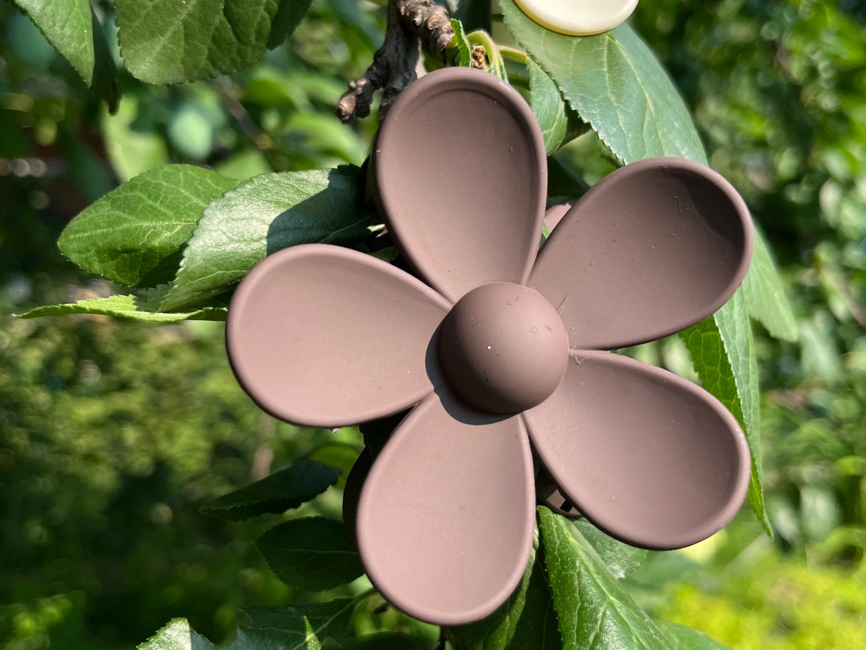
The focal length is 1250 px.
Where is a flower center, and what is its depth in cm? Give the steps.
Position in the image: (503, 348)
Endpoints: (484, 284), (521, 409)
Apparent span = sqrt((521 - 484)^2 + (409 - 284)^2) = 130 px
True span ≈ 1.6 cm
Distance = focal length * true span / apparent span = 1250 * 1.6 / 130 = 15.4 cm
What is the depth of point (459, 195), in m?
0.16
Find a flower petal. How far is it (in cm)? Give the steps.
Position in the image: (450, 513)
Endpoints: (432, 622), (466, 409)
Apparent span = sqrt((466 - 432)^2 + (622 - 409)^2) = 216 px
True span ≈ 2.7 cm
Distance = focal length * true span / apparent span = 1250 * 2.7 / 216 = 15.6 cm
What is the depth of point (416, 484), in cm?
15.6
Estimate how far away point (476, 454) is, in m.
0.16
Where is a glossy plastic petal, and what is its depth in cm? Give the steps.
Position in the image: (461, 181)
Endpoints: (446, 69), (477, 284)
Apparent span = sqrt((477 - 446)^2 + (284 - 69)^2) = 217 px
True span ≈ 2.8 cm
Distance = focal length * true span / apparent span = 1250 * 2.8 / 217 = 16.1 cm
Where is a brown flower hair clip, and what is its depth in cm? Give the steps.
Position in the image: (503, 349)
Endpoints: (445, 69), (515, 587)
Apparent span = sqrt((515 - 445)^2 + (587 - 69)^2) = 523 px
True span ≈ 6.7 cm
Distance = focal length * true span / apparent span = 1250 * 6.7 / 523 = 16.0 cm
